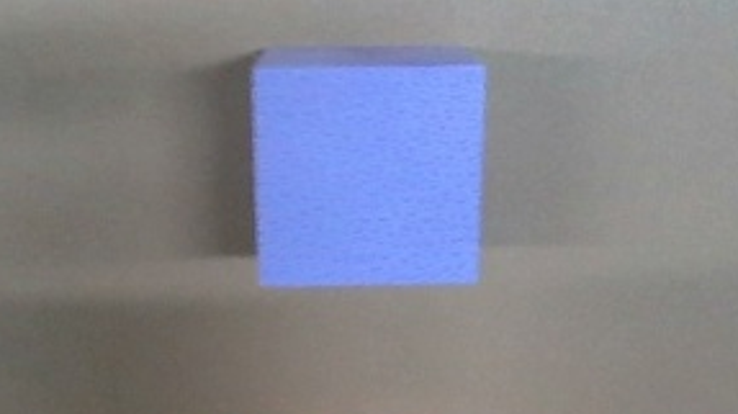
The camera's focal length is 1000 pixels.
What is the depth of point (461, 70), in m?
0.255
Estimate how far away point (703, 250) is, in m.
0.334
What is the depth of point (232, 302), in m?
0.338
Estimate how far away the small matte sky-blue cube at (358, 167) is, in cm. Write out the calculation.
Real span ≈ 6.0 cm
Endpoints: (255, 167), (482, 167)
Span in pixels = 482 - 255 = 227 px
Depth = focal length * real span / span in pixels = 1000 * 6.0 / 227 = 26.4 cm
